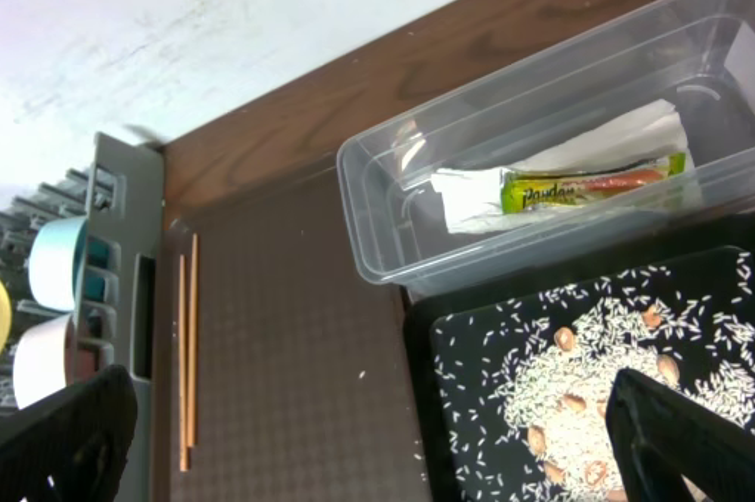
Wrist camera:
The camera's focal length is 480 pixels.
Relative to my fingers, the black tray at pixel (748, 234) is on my right.
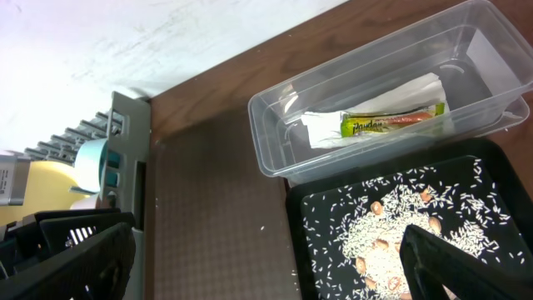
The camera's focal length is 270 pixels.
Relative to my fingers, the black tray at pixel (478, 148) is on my right.
